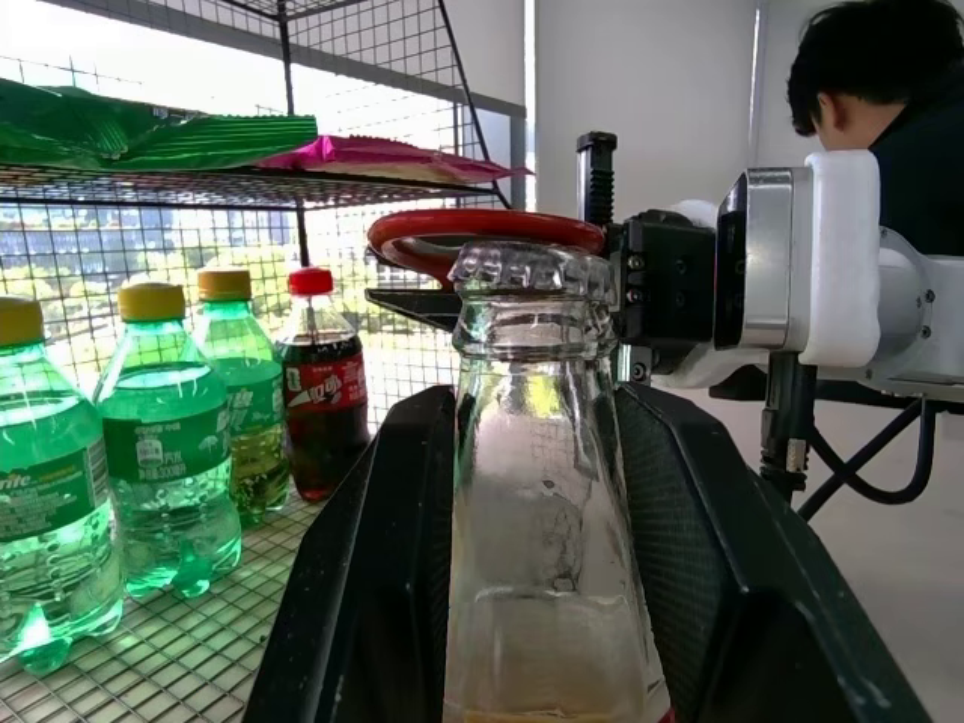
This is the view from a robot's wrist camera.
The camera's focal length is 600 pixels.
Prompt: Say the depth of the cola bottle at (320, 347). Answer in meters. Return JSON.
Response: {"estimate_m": 0.384}

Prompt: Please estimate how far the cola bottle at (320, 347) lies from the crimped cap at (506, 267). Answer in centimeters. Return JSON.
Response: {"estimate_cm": 30.9}

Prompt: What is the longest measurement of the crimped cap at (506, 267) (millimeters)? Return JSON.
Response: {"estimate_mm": 26}

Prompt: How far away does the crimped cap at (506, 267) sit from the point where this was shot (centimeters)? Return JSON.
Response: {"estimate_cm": 9.5}

